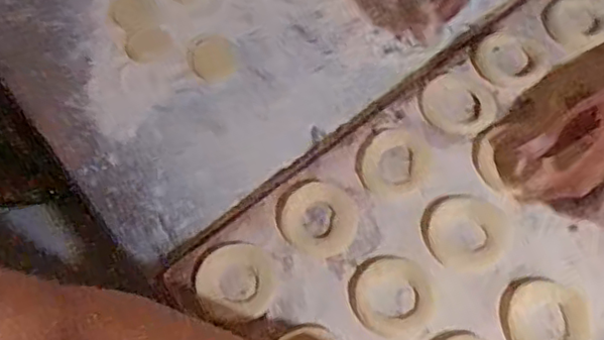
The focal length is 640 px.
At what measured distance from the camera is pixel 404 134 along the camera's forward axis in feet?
1.914

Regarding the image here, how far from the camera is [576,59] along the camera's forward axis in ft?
2.045

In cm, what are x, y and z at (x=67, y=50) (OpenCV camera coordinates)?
(-23.5, -11.9, 63.3)

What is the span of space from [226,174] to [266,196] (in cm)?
4.8

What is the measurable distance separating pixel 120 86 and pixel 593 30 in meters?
0.467

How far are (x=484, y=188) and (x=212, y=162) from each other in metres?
0.246

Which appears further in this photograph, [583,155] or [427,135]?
[427,135]

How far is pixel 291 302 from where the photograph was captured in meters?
0.520

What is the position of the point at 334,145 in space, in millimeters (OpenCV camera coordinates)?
(30, -22, 591)

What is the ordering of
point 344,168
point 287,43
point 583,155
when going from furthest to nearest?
point 287,43
point 344,168
point 583,155

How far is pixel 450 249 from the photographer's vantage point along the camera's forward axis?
542 mm

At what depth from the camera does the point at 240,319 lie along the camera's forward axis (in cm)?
51.5

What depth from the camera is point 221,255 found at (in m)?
0.529

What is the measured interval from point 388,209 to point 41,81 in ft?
1.181

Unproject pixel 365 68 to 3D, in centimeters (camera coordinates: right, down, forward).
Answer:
(6.4, -10.2, 64.0)

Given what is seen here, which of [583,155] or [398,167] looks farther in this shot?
[398,167]

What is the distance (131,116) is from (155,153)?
44mm

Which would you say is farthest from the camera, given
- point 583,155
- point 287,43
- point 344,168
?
point 287,43

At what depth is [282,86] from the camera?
626 mm

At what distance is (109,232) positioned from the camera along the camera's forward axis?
56.4 cm

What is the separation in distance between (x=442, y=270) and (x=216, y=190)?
0.211 m

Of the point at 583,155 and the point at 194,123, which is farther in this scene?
the point at 194,123

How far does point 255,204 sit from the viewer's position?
563 millimetres
